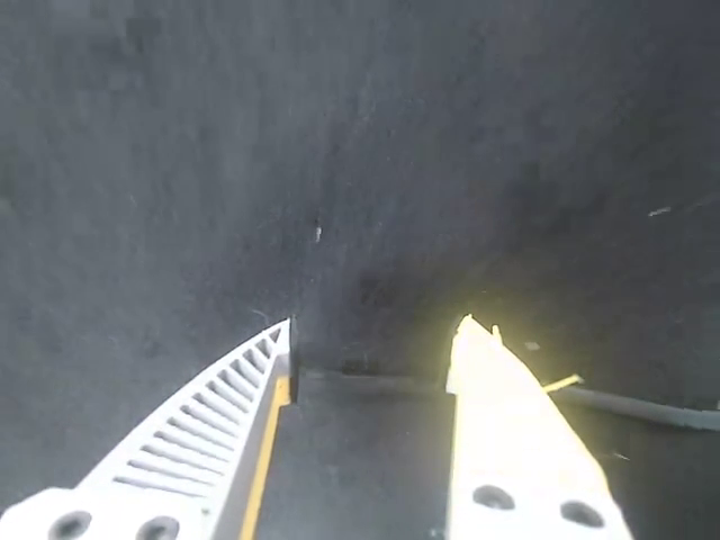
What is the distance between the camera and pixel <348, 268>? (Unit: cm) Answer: 15.5 centimetres
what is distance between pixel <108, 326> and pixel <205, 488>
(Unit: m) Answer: 0.103 metres
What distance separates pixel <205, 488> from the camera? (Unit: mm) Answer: 76 millimetres
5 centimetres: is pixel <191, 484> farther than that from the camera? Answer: yes
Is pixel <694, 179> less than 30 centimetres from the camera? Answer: yes
